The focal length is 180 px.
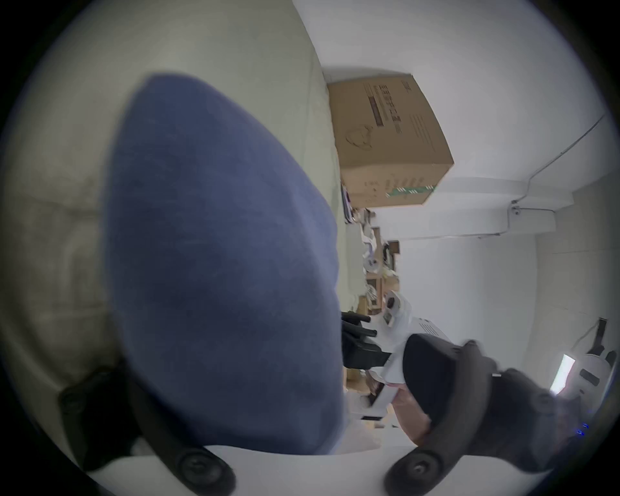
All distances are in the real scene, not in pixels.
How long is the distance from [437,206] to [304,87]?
2.939 metres

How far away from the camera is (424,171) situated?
2.087 ft

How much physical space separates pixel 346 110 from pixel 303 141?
0.684 meters

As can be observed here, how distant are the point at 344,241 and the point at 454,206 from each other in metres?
2.746

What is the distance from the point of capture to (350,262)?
0.696 meters

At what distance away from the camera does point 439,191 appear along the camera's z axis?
2.123 metres

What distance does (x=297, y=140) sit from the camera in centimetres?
22.0

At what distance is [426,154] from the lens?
0.574 m

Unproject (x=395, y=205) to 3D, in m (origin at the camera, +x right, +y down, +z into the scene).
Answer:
(0.540, -0.274, 1.071)

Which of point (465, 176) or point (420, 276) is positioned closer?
point (465, 176)

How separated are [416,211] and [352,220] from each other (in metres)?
2.427

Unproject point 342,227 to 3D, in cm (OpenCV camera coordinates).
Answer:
(10.7, -7.2, 60.5)

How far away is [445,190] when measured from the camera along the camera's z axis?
2009 millimetres

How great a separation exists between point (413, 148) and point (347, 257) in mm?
528

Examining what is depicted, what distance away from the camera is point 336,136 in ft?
2.273

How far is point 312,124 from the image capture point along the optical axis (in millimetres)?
308

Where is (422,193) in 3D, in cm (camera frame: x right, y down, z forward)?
(61.6, -30.5, 85.8)

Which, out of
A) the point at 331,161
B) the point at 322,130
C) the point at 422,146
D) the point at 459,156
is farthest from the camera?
the point at 459,156

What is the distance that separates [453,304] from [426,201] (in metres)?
2.509

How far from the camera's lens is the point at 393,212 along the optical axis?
269.3 cm

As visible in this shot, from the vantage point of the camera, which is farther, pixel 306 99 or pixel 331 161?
pixel 331 161

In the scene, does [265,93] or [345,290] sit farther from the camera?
[345,290]

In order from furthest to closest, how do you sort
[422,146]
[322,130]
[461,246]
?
[461,246] > [422,146] > [322,130]
